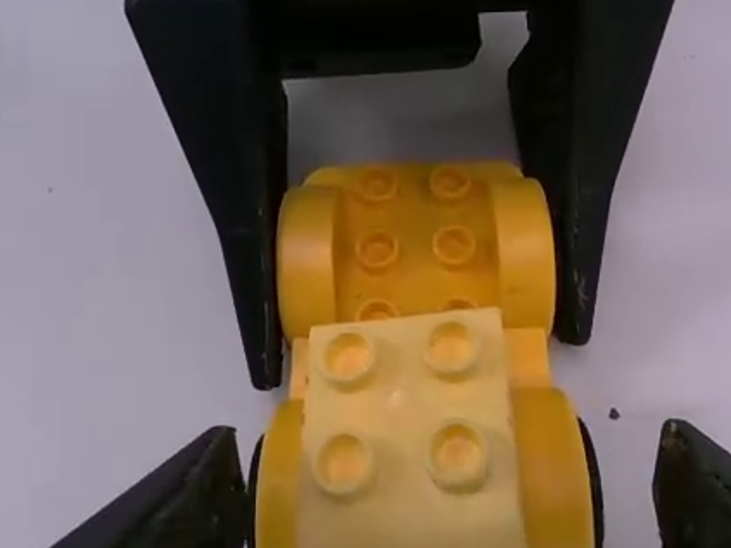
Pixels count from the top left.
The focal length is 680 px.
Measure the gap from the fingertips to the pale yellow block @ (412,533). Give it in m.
0.013 m.
